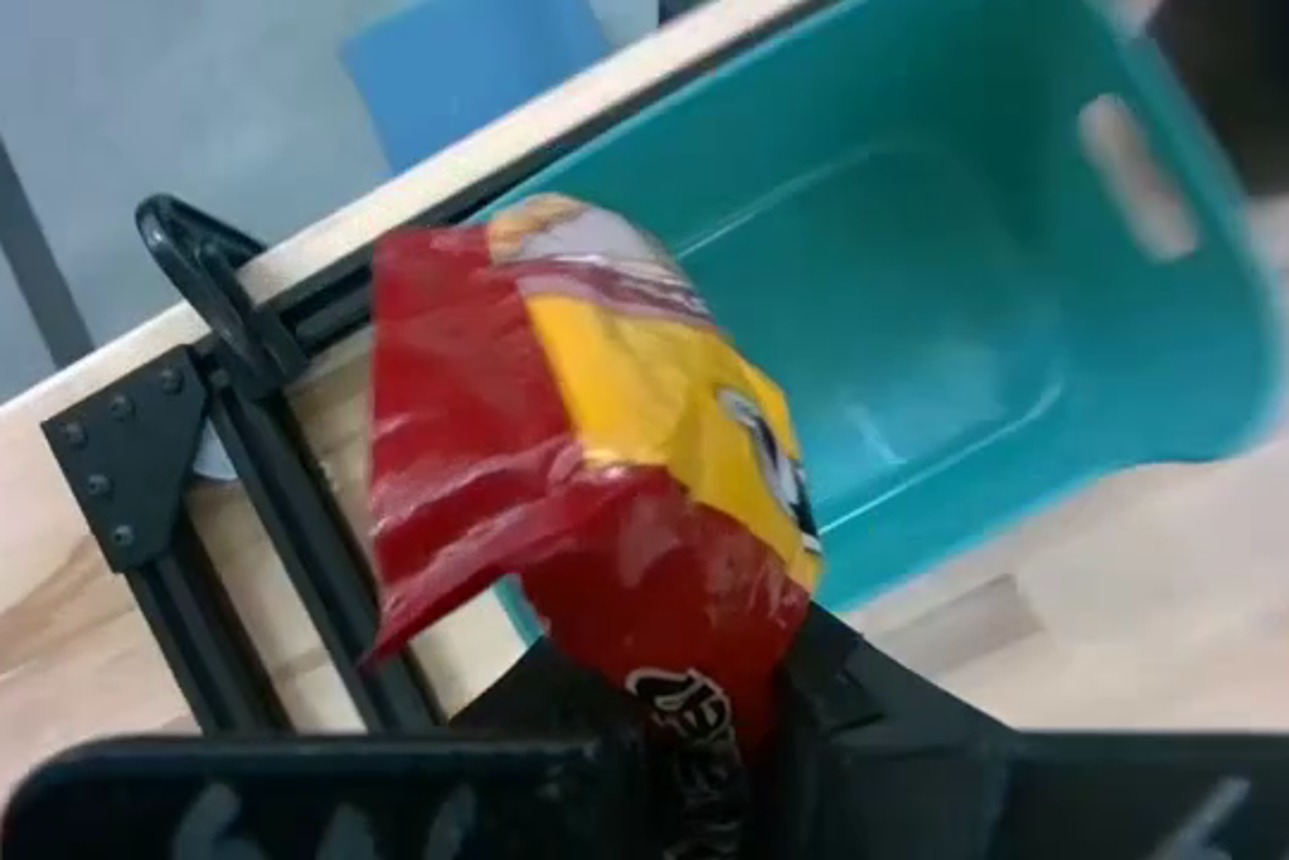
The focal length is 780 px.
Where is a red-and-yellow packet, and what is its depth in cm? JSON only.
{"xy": [602, 517], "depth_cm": 6.0}
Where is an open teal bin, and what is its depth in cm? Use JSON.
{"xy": [960, 311], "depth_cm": 26.4}
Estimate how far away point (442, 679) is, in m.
0.28
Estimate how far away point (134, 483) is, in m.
0.27
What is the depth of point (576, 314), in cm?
7.0
